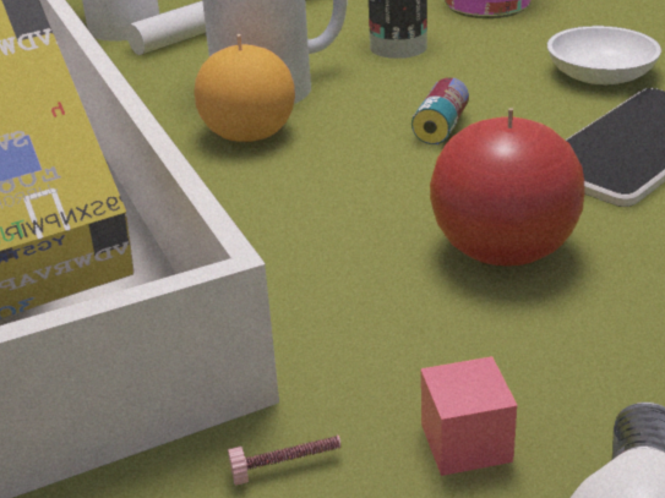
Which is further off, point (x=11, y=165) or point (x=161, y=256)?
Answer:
Point (x=161, y=256)
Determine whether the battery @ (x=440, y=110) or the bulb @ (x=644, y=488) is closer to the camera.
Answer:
The bulb
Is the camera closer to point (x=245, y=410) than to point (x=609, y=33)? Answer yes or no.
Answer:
Yes
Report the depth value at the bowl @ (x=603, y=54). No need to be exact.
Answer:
75cm
